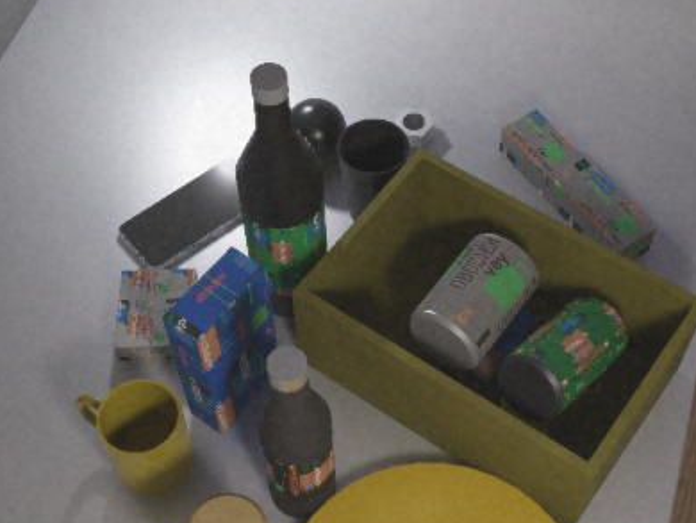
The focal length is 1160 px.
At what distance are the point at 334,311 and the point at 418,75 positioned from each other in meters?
0.412

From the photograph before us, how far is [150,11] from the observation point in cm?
137.9

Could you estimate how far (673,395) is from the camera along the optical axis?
1.082 m

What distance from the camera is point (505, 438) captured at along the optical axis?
0.955m

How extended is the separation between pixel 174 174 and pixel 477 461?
460 millimetres

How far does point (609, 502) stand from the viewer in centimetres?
102.3

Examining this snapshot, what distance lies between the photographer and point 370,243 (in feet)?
3.573

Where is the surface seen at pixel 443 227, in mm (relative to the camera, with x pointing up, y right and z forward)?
(34, 95, 1157)

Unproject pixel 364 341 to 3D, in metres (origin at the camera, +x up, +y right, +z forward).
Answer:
(-0.069, 0.014, 0.991)

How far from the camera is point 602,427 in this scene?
106.1 centimetres

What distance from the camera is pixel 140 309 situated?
1.113 meters

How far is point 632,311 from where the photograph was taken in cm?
105.9

